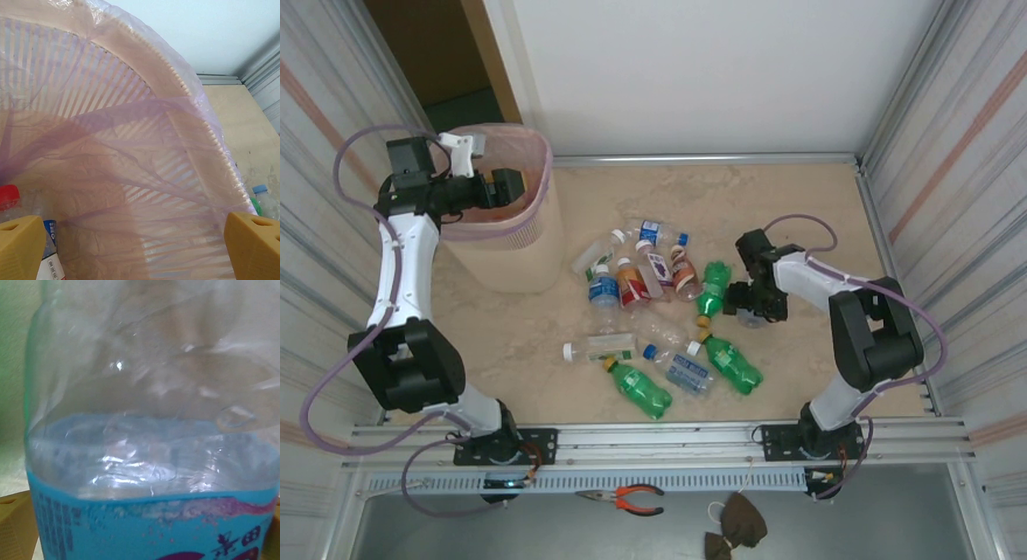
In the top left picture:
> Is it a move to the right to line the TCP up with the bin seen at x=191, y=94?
Yes
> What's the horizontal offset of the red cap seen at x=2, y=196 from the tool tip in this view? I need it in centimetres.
Left 14.3 centimetres
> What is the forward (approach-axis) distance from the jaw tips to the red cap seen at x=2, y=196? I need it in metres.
0.128 metres
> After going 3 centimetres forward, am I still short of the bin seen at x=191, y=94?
Yes
